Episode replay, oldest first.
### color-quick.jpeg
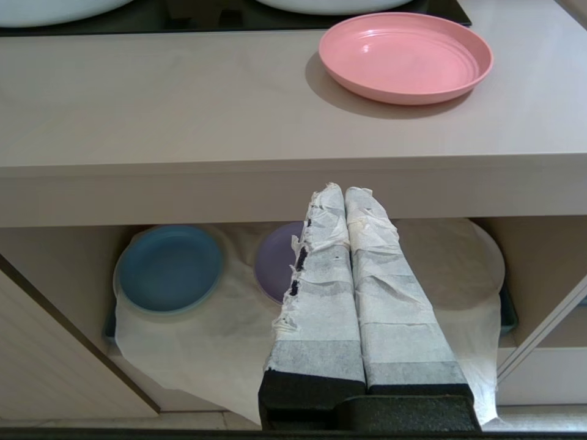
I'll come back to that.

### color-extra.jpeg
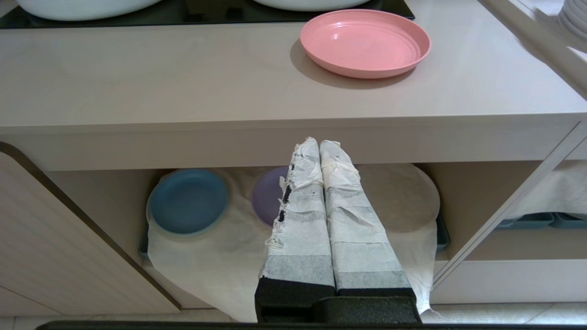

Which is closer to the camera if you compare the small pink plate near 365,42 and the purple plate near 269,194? the small pink plate
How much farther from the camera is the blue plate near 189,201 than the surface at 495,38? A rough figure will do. roughly 0.27 meters
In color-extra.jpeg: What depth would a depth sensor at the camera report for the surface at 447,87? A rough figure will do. roughly 0.41 meters
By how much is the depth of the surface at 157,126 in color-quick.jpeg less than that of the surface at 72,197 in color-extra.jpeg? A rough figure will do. 0.09 meters
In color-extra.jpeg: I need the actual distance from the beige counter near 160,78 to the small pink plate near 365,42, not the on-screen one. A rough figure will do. roughly 0.32 meters
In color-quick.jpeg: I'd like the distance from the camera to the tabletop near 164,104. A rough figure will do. roughly 0.44 meters
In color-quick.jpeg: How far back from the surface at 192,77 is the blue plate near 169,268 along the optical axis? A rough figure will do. roughly 0.31 meters
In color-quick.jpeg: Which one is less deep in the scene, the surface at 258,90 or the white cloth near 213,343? the surface at 258,90
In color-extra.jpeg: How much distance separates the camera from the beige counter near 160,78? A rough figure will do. roughly 0.43 meters
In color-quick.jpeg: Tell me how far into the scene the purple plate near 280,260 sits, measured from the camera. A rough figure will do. roughly 0.78 meters
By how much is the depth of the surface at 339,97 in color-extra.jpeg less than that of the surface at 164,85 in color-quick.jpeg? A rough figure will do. 0.07 meters
